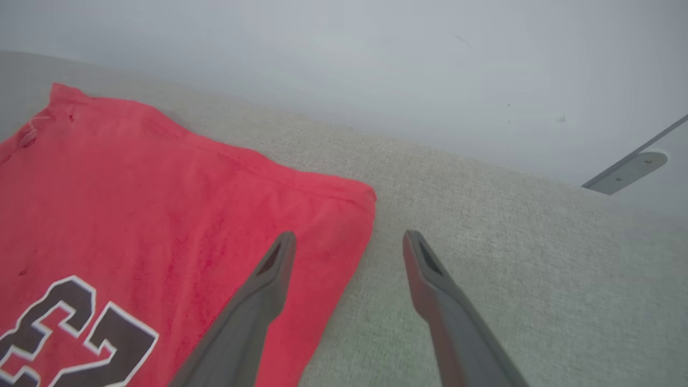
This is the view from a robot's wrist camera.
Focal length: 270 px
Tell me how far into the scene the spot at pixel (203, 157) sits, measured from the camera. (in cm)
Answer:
Around 24.0 centimeters.
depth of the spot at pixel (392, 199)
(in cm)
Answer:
Around 22.7 centimeters.
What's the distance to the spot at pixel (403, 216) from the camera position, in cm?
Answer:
Around 22.0 centimeters.
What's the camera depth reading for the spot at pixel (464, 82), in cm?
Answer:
Around 34.1 centimeters.
